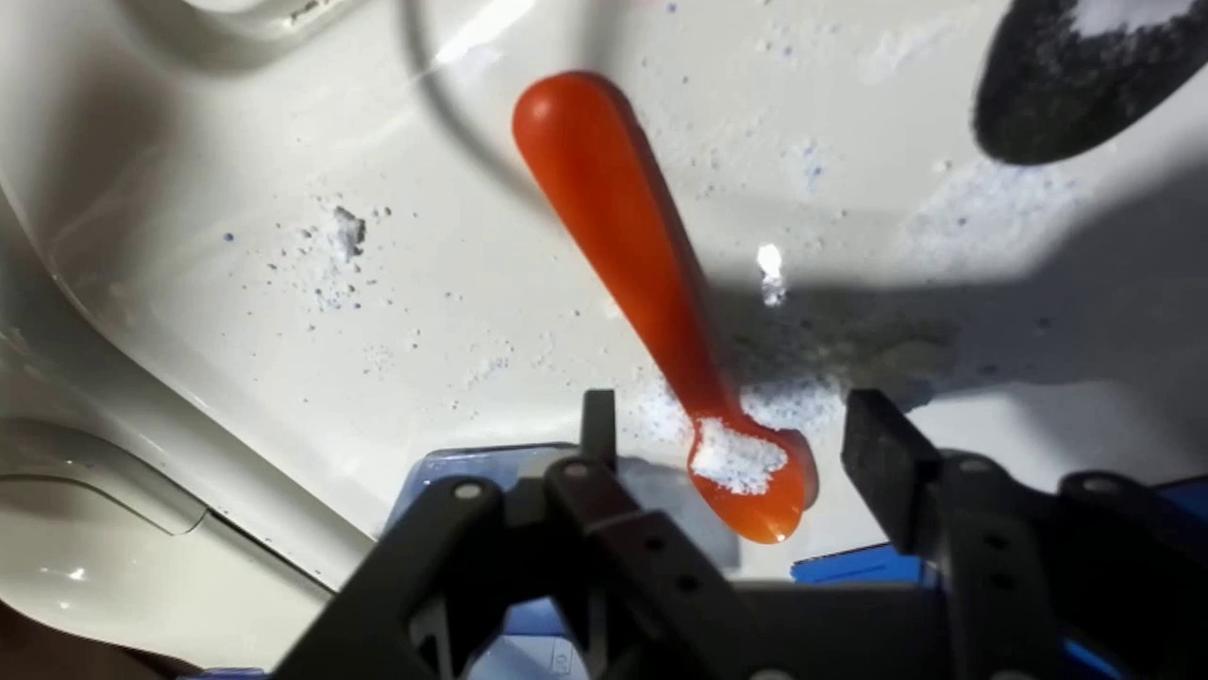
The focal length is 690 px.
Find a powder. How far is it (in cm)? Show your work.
Location: (740, 459)
Opposite edges: (699, 444), (770, 475)
Size in pixels = √((770 - 699)² + (475 - 444)²) = 77 px
True size ≈ 2.5 cm
Distance = focal length · true size / size in pixels = 690 · 2.5 / 77 = 22.4 cm
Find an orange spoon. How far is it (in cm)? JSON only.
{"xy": [580, 140], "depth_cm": 14.4}
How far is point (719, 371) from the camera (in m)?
0.192
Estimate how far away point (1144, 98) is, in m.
0.128
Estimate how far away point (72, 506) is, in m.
0.252
